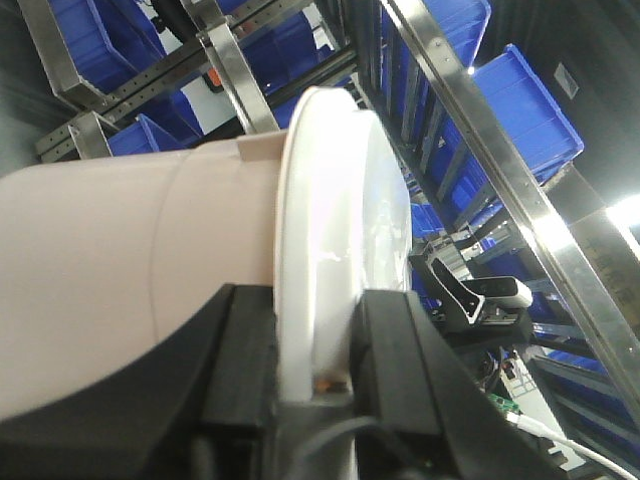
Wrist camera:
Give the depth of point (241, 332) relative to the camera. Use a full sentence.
From where the picture was taken, point (241, 332) is about 0.091 m away.
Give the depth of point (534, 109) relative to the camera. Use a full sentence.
From where the picture was taken, point (534, 109) is about 1.218 m away.
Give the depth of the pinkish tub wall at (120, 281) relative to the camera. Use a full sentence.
From where the picture was taken, the pinkish tub wall at (120, 281) is about 0.131 m away.
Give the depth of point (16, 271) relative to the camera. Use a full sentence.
From where the picture was taken, point (16, 271) is about 0.134 m away.
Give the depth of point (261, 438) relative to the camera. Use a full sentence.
From where the picture was taken, point (261, 438) is about 0.073 m away.
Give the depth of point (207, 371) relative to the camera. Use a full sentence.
From where the picture was taken, point (207, 371) is about 0.080 m away.
